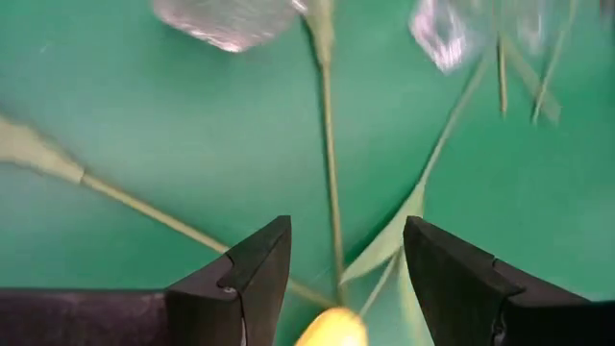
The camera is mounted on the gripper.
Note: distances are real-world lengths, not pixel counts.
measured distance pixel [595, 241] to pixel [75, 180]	20.6 in
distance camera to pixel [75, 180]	5.4 in
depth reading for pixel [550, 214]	13.1 in
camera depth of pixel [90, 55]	5.6 in
